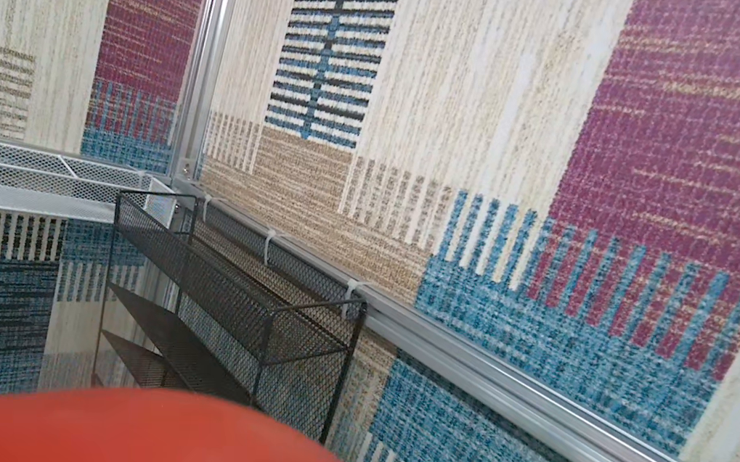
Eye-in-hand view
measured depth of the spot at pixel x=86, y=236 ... 649 millimetres.
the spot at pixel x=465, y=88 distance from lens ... 484 millimetres.
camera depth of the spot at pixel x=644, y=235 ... 404 millimetres.
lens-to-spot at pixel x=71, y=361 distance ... 683 millimetres.
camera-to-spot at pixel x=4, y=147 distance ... 520 millimetres.
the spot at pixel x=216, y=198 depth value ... 650 millimetres.
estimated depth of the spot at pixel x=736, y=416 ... 372 millimetres.
